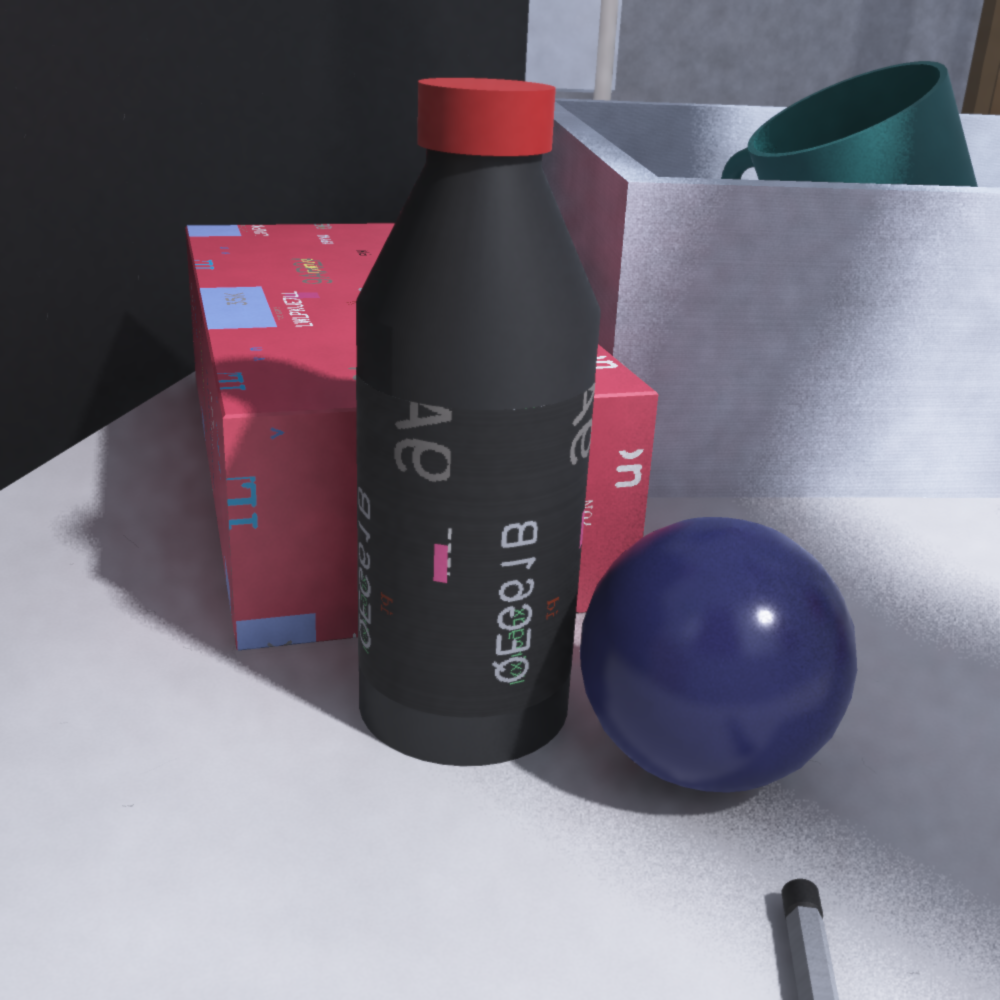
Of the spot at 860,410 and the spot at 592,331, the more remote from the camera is the spot at 860,410.
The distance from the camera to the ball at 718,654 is 249 mm.
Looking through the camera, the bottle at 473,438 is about 253 mm away.
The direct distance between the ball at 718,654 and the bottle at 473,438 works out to 71 mm.
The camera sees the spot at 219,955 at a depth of 231 mm.
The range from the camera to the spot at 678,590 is 256 mm.
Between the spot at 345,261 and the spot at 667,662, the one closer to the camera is the spot at 667,662.
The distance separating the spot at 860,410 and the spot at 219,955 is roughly 314 mm.
